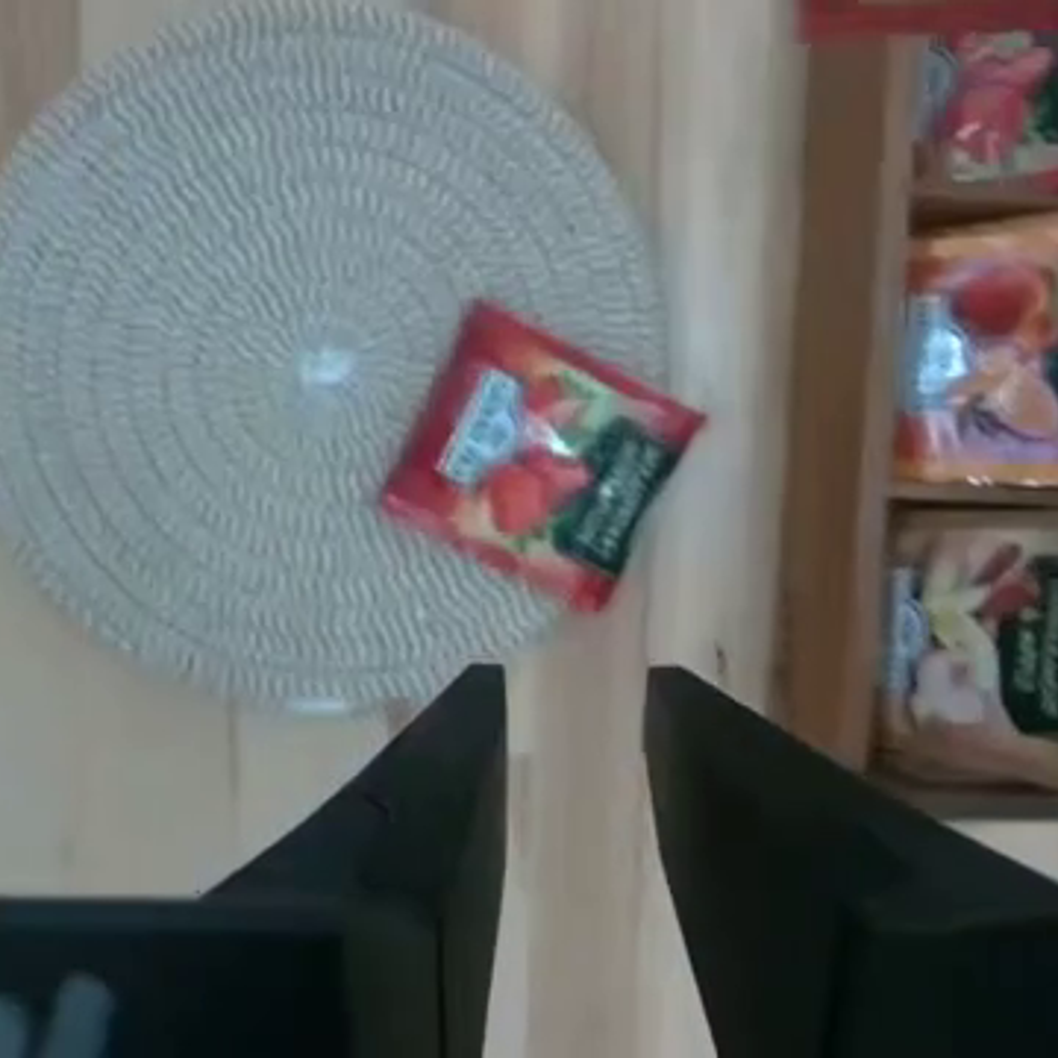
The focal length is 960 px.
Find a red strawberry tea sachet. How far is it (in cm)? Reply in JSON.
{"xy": [551, 442], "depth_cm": 26.8}
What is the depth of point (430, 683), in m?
0.275
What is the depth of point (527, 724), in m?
0.288
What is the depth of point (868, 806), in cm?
7.1
